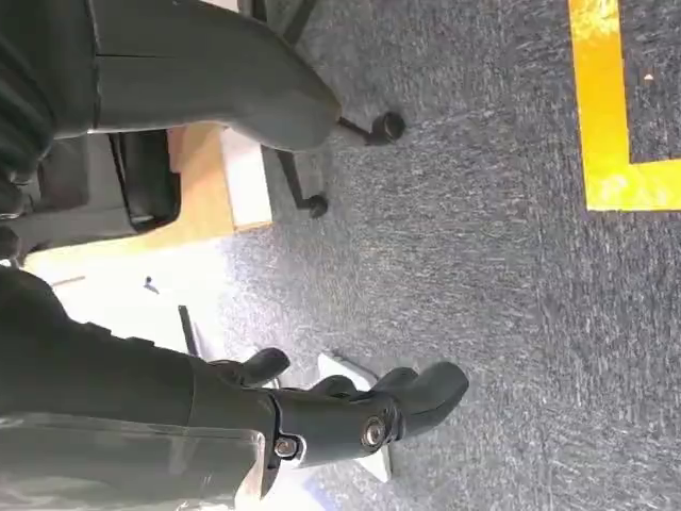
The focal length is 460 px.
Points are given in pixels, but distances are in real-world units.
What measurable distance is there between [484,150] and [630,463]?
1.863 feet

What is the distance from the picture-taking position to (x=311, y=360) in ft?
5.140

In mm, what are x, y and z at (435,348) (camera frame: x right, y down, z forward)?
(215, 211, 1042)

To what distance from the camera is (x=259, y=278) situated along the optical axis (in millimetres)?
1750

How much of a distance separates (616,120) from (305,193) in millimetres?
852

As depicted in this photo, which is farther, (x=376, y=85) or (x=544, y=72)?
(x=376, y=85)

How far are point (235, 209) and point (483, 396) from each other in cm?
97.2

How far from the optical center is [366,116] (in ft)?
3.445

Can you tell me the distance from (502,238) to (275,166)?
0.823 meters

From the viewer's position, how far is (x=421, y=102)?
0.912 meters

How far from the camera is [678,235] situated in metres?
0.611

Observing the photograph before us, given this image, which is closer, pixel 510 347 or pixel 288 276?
pixel 510 347

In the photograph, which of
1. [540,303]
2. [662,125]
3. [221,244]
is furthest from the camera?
[221,244]

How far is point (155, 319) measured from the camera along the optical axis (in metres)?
3.315

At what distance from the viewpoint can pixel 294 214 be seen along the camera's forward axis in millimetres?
1427

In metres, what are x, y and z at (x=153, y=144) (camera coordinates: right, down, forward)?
(-0.328, -0.195, 0.802)

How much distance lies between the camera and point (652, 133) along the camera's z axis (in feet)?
1.998

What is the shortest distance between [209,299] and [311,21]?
5.097 ft

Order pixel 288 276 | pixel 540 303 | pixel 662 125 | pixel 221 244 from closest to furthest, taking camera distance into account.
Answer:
pixel 662 125 → pixel 540 303 → pixel 288 276 → pixel 221 244

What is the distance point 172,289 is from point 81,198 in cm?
224.2

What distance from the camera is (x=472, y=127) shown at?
83.0 centimetres

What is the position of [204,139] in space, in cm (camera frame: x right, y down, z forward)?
(-42.0, -35.7, 141.7)
